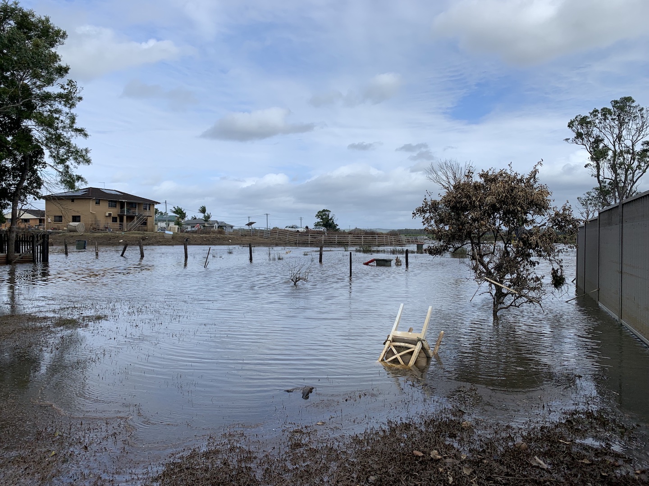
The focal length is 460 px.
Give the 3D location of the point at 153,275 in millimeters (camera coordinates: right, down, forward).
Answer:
(-9905, 1892, 26828)

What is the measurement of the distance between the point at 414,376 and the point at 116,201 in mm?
74488

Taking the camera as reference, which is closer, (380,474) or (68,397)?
(380,474)

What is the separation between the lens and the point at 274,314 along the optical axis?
14.5m

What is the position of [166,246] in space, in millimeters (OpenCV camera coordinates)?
(-21544, 521, 63000)

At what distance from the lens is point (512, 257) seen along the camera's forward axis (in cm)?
1307

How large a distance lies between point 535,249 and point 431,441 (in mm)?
8862

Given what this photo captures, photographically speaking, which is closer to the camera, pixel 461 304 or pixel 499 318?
pixel 499 318

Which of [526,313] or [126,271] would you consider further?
[126,271]

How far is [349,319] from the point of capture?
45.8ft

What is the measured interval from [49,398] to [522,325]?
1146 cm

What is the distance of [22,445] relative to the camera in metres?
5.12

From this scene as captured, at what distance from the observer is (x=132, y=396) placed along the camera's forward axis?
6984 millimetres

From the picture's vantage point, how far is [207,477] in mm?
4453

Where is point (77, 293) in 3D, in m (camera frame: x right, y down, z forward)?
(-9.81, 2.00, 18.42)

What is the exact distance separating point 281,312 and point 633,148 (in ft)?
112

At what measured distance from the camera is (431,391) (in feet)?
23.9

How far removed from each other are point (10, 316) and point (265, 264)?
24.5 m

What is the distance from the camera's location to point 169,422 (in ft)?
19.8

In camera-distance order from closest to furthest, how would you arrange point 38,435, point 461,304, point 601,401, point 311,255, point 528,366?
point 38,435
point 601,401
point 528,366
point 461,304
point 311,255

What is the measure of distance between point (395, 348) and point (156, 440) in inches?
195

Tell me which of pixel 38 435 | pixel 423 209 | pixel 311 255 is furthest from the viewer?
pixel 311 255

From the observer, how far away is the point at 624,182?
3594 centimetres
